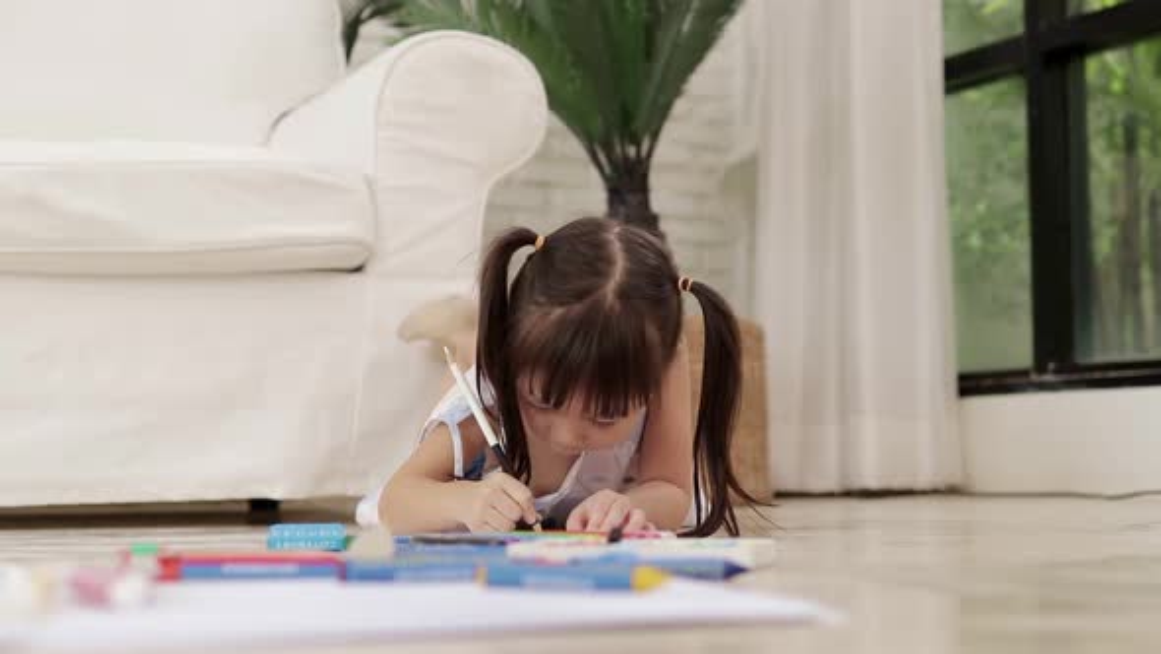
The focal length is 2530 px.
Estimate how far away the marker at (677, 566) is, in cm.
197.8
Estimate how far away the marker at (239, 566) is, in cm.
188.7
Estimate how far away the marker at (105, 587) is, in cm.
169.1
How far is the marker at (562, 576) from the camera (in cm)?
181.1
